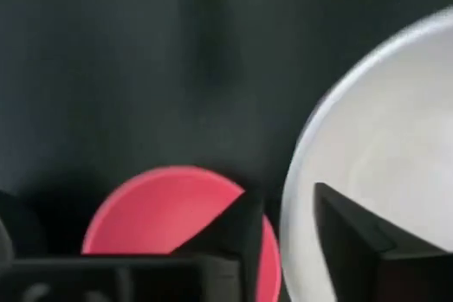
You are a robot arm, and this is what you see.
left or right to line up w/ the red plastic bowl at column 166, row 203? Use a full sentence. Compared with the jaws, the red plastic bowl at column 166, row 203 is off to the left.
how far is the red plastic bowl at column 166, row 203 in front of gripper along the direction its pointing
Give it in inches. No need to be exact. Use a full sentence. Ignoring sideways offset, the red plastic bowl at column 166, row 203 is ahead of the fingertips along the gripper's axis by 5in.
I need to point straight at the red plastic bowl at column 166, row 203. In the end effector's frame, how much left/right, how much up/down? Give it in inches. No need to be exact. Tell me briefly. You'd move 4in left and 3in down.
